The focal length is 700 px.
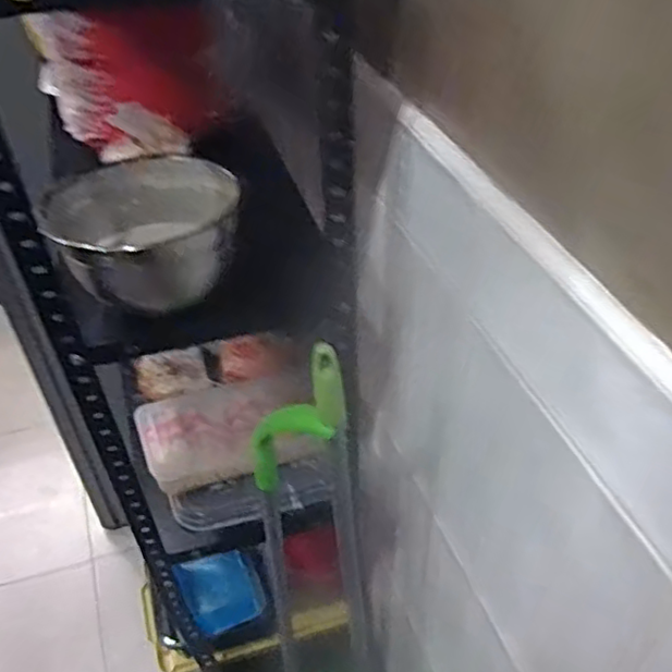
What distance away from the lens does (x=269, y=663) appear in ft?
4.028

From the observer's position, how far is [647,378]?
0.423 meters

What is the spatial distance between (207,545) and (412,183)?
582mm

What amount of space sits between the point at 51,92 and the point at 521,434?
0.853 meters

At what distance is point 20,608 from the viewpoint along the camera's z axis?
6.055 ft

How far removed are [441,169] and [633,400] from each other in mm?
277

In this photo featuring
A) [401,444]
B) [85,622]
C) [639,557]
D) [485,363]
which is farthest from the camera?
[85,622]

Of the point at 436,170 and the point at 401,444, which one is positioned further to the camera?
the point at 401,444

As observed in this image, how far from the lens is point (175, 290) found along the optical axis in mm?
691

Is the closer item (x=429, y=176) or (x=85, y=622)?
(x=429, y=176)

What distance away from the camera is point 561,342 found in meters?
0.494

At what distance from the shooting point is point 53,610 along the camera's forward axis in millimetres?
1839

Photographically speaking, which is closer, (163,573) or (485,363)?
(485,363)

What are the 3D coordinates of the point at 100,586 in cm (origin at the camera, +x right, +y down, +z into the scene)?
(-67.2, 71.6, 189.8)

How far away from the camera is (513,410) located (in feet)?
1.912

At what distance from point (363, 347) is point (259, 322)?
8.98 inches

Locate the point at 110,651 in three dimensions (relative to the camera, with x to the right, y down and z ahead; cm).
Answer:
(-60.3, 84.2, 174.2)

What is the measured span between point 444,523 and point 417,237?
32.8 cm

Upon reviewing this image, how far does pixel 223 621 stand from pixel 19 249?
86.6cm

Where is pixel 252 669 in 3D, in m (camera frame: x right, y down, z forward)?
(-0.161, 0.635, 1.235)

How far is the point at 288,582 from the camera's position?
1247 mm

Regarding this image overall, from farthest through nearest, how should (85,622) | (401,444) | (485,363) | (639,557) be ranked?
1. (85,622)
2. (401,444)
3. (485,363)
4. (639,557)

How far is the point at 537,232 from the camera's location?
0.512 meters
